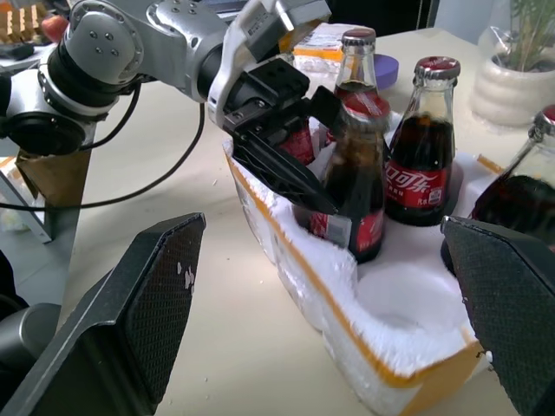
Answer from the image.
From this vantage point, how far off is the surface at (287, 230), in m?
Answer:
Approximately 0.226m.
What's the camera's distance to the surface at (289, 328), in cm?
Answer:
Approximately 29.4cm.
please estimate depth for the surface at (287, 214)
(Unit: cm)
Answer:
Approximately 23.7cm.
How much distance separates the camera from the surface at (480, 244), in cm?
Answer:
Approximately 8.3cm.
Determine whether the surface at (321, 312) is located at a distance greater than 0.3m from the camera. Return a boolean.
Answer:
False
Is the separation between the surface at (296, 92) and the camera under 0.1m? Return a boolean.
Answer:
False
